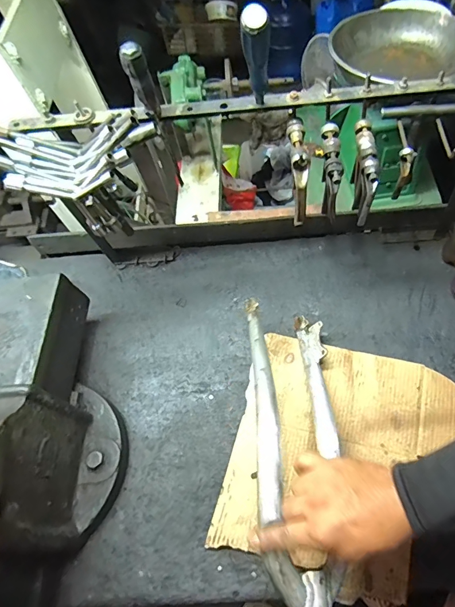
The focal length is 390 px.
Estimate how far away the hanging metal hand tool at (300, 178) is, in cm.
54.3
